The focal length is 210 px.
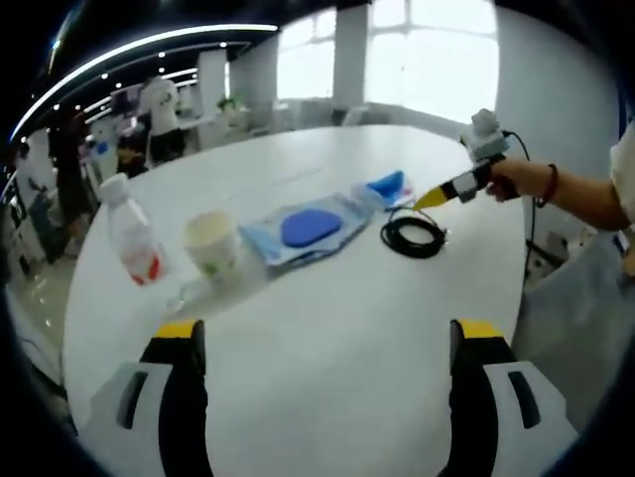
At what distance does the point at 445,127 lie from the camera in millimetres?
1861

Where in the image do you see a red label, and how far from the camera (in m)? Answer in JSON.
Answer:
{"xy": [154, 268], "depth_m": 0.163}

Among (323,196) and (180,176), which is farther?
(180,176)

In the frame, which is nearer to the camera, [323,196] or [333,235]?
[333,235]

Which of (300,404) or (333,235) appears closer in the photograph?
(300,404)

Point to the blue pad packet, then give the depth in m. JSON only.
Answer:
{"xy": [311, 227], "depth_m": 0.341}

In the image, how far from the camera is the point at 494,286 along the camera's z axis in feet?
0.82

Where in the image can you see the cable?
(413, 236)

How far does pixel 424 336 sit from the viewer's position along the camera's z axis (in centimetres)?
20.1

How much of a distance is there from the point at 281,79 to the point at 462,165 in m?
4.34

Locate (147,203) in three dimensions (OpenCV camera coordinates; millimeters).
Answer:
(-504, -86, 430)

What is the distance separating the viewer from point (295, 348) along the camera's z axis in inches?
7.55

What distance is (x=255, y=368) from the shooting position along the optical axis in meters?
0.17

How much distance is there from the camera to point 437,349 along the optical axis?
0.19m

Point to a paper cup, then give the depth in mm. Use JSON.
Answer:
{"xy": [209, 241], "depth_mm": 199}

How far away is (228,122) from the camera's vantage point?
2.59m

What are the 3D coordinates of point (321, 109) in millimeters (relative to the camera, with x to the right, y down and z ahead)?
(-51, -1543, 2303)

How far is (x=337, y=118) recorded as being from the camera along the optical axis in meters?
2.44

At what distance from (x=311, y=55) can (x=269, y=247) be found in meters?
4.03

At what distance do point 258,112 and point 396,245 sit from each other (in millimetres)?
2996

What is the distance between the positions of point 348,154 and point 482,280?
2.030ft
